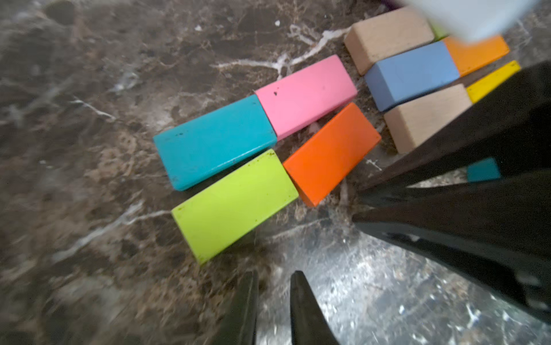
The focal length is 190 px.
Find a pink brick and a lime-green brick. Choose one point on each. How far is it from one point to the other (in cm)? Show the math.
Pink brick: pixel (310, 92), depth ≈ 11.9 cm
Lime-green brick: pixel (222, 212), depth ≈ 10.0 cm
Gap in the image plane ≈ 8.2 cm
Depth gap = 11.9 - 10.0 = 1.9 cm
Distance = √(gap in the image plane² + depth gap²) = √(8.2² + 1.9²) = 8.4 cm
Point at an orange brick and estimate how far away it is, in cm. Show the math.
Pixel: (330, 155)
Opposite edges: (296, 187), (368, 121)
Size in pixels = √((368 - 296)² + (187 - 121)²) = 98 px
True size ≈ 6.2 cm
Depth = focal length × true size / size in pixels = 190 × 6.2 / 98 = 12.0 cm
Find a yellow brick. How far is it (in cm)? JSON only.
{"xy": [498, 77], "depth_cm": 14.5}
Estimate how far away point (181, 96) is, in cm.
12.0
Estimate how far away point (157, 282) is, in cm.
10.3
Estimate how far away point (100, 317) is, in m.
0.097
